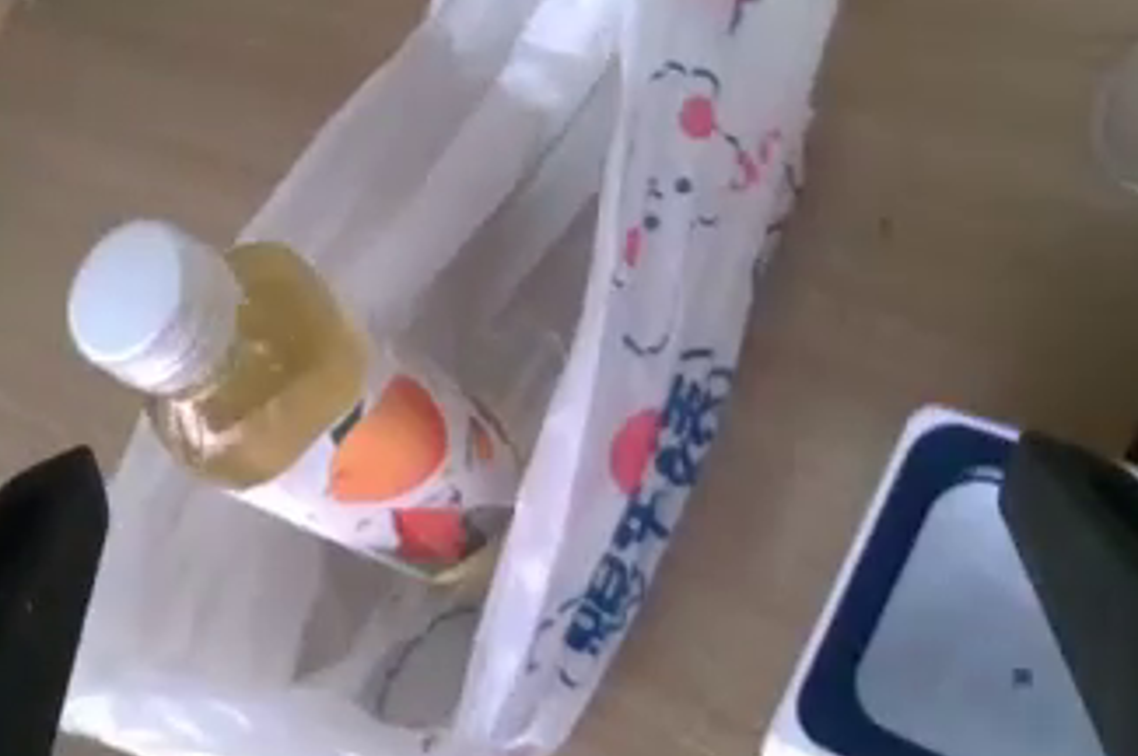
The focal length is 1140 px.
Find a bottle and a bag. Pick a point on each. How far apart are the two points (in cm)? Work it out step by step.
Bottle: pixel (323, 425), depth ≈ 31.1 cm
Bag: pixel (439, 239), depth ≈ 44.1 cm
Difference across the image ≈ 9.0 cm
Depth difference = 44.1 - 31.1 = 13.0 cm
Straight-line distance = √(difference across the image² + depth difference²) = √(9.0² + 13.0²) = 15.8 cm
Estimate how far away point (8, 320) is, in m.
0.575
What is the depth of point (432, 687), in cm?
40.1
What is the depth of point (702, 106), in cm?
35.0
